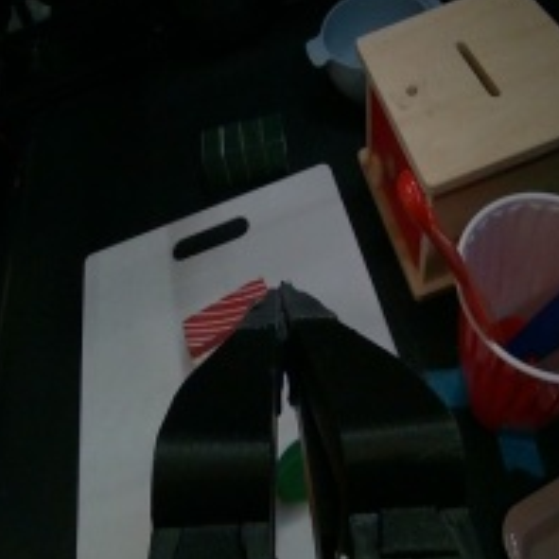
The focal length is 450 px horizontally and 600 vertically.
Q: Give the 3D distance separating the point at x=478, y=75 and the point at x=358, y=415. Use a full sentence.
A: The Euclidean distance from the point at x=478, y=75 to the point at x=358, y=415 measures 362 millimetres.
Q: Checking: how far is the point at x=415, y=120 from my camera right now? Use a full sentence.
A: From the viewpoint of this photo, the point at x=415, y=120 is 351 millimetres away.
Q: Tell me if the point at x=168, y=461 is farther away than the point at x=197, y=344.
A: No
Q: Is distance camera to the point at x=478, y=75 smaller than 580 millimetres?
A: Yes
Q: What's the range from the camera to the point at x=236, y=7? Use a full sentence.
A: The point at x=236, y=7 lies at roughly 629 millimetres from the camera.
Q: The point at x=236, y=7 to the point at x=197, y=344, how far? Use a full sentence.
A: The distance separating the point at x=236, y=7 and the point at x=197, y=344 is roughly 421 millimetres.
